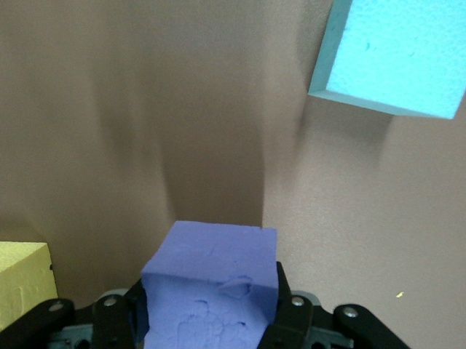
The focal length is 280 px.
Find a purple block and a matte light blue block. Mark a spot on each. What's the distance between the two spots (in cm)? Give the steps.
Purple block: at (211, 279), depth ≈ 11.5 cm
Matte light blue block: at (392, 58), depth ≈ 12.3 cm
Offset across the image ≈ 12.3 cm
Depth offset = 12.3 − 11.5 = 0.8 cm
Distance = √(offset across the image² + depth offset²) = √(12.3² + 0.8²) = 12.3 cm
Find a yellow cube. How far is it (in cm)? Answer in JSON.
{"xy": [26, 274], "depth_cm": 21.9}
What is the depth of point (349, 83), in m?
0.128
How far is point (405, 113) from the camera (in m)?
0.143
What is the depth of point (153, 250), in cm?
23.0
